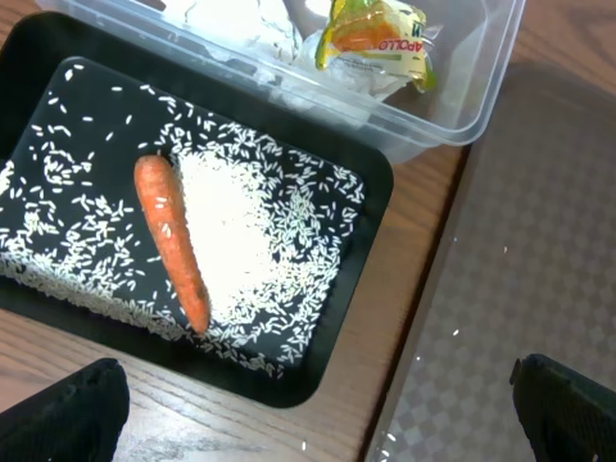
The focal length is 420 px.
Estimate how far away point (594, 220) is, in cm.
35.5
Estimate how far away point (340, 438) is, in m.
0.310
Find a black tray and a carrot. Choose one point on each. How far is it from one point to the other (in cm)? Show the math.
Black tray: pixel (50, 37), depth ~ 28.7 cm
Carrot: pixel (158, 193), depth ~ 28.1 cm
Difference in the image plane ~ 13.4 cm
Depth difference = 28.7 - 28.1 = 0.6 cm
Total distance = sqrt(difference in the image plane**2 + depth difference**2) = sqrt(13.4**2 + 0.6**2) = 13.4 cm
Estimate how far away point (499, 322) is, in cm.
33.3
